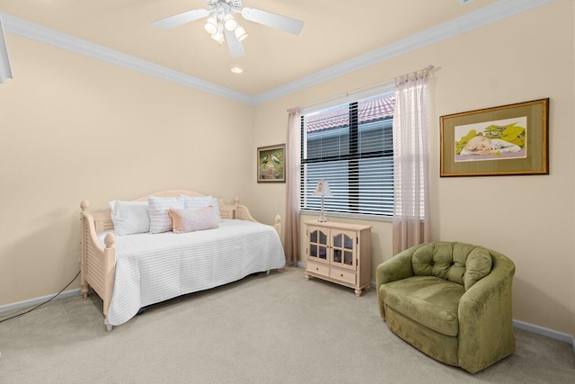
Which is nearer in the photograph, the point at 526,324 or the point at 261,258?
the point at 526,324

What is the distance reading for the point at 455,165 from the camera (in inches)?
103

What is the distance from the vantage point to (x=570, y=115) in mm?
2102

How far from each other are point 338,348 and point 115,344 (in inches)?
64.9

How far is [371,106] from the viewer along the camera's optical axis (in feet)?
11.1

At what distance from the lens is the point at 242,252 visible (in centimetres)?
330

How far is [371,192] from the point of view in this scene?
3.35m

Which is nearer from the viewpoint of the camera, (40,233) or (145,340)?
(145,340)

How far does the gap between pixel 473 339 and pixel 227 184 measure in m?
3.61

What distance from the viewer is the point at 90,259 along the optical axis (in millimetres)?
2762

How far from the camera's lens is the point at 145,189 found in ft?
11.6

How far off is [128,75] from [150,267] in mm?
2359

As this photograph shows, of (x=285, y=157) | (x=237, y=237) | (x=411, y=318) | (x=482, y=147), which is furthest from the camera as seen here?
(x=285, y=157)

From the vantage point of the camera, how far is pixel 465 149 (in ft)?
8.44

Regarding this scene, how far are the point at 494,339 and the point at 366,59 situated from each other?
2.94 m

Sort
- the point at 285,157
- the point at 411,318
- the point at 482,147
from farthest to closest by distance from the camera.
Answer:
the point at 285,157
the point at 482,147
the point at 411,318

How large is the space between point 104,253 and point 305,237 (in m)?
2.41

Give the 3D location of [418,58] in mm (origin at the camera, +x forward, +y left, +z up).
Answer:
(2898, -1366, 1399)

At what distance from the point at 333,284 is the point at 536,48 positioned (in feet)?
9.64

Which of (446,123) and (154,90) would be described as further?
(154,90)

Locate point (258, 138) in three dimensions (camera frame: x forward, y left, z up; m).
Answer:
(4.72, 0.50, 0.92)

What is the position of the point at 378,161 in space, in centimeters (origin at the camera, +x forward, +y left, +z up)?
(329, -108, 36)

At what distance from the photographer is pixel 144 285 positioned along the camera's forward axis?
2.48 meters
